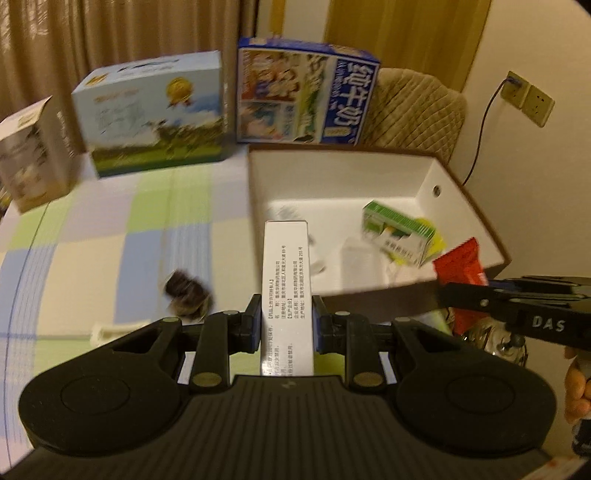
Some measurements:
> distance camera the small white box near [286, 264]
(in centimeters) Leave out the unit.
14.7
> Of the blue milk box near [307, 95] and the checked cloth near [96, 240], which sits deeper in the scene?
blue milk box
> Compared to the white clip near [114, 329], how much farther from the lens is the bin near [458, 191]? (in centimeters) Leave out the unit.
12.7
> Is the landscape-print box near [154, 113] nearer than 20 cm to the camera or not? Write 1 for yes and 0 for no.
0
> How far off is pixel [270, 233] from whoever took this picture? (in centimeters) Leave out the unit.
15.7
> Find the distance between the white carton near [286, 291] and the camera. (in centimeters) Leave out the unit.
13.9
